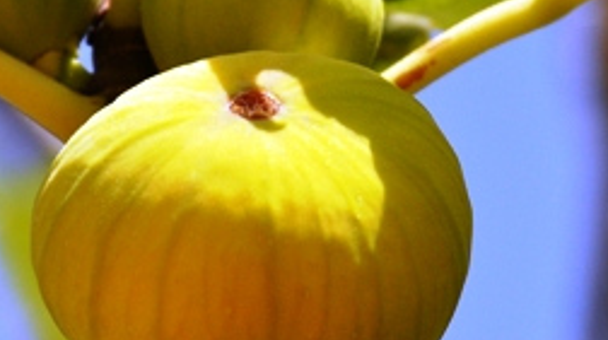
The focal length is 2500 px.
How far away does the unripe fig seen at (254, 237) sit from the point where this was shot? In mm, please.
268 mm, roughly.
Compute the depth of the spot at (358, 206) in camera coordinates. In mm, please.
273 mm.
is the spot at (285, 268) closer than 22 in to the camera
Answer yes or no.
yes
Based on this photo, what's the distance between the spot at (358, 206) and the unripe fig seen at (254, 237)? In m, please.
Somewhere around 0.012 m.
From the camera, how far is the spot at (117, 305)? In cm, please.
Somewhere near 27.1 cm.
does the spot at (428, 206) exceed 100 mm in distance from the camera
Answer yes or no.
yes
